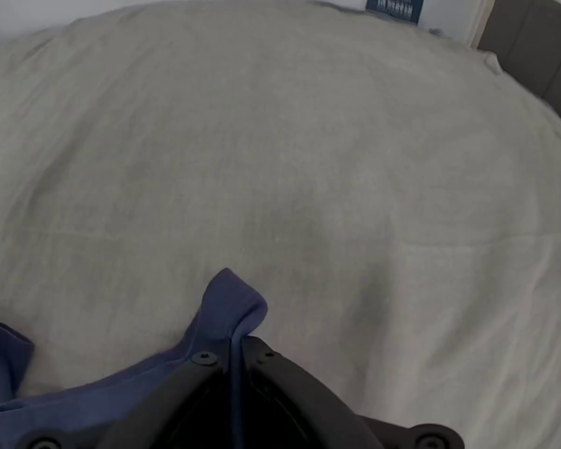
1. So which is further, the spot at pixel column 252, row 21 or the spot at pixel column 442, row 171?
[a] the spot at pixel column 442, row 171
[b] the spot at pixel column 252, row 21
[b]
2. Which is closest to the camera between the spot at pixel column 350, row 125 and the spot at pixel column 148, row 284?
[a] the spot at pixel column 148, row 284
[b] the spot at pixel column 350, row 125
[a]
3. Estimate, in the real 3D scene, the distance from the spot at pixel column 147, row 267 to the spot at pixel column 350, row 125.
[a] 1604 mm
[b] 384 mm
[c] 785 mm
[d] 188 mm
[d]
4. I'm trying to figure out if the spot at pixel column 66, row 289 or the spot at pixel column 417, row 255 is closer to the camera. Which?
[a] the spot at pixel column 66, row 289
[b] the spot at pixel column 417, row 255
[a]
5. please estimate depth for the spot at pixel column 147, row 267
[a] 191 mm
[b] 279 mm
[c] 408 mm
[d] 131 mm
[d]
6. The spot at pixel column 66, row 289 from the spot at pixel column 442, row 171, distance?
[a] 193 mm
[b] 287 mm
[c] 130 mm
[b]
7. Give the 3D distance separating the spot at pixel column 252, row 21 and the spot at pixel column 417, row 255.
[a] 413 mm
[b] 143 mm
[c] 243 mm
[a]
